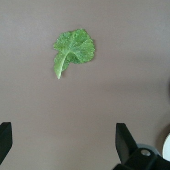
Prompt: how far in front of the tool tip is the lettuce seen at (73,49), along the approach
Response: 41 cm forward.

